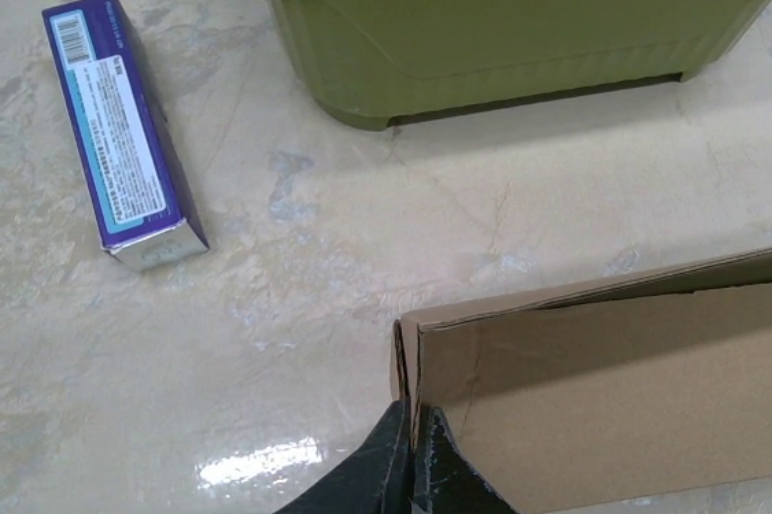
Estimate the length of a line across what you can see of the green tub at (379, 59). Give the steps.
Actual size ≈ 29.7 cm
Opposite edges: (292, 62), (709, 62)
Size in pixels = 709 - 292 = 417 px
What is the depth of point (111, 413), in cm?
31.7
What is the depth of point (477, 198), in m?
0.377
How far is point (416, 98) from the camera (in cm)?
35.3
